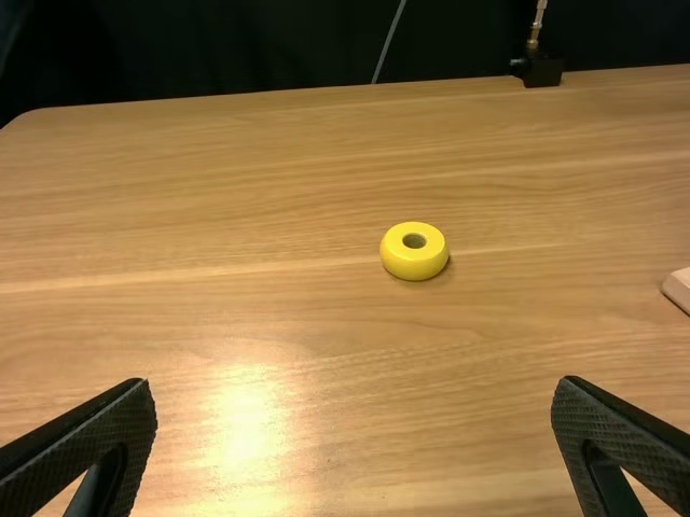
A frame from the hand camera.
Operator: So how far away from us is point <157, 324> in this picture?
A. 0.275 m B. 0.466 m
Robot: A
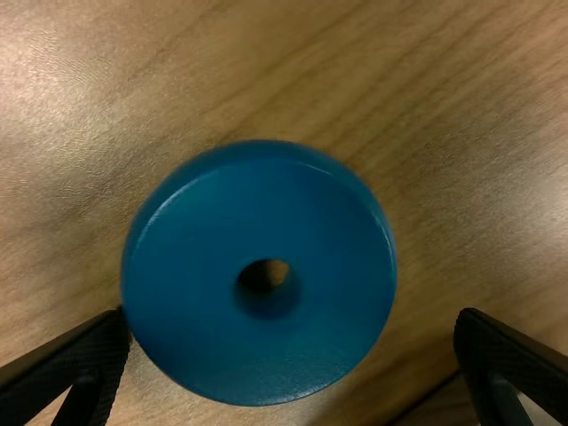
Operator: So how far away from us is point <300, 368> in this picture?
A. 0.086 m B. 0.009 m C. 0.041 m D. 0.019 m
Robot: A
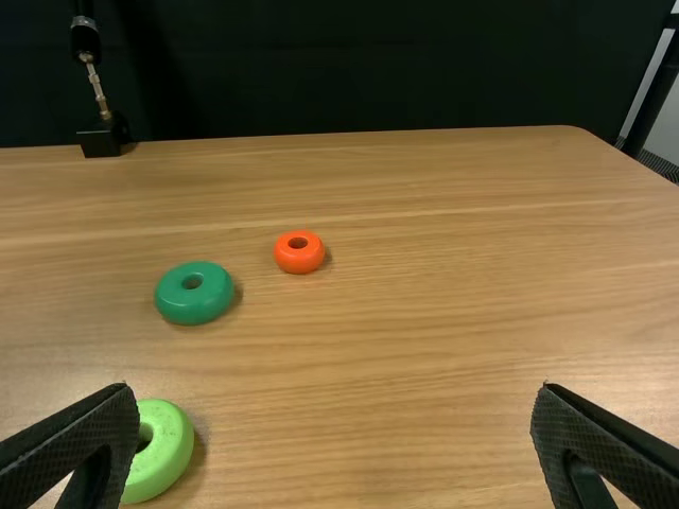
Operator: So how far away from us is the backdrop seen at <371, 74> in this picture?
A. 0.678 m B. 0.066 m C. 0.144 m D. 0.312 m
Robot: A
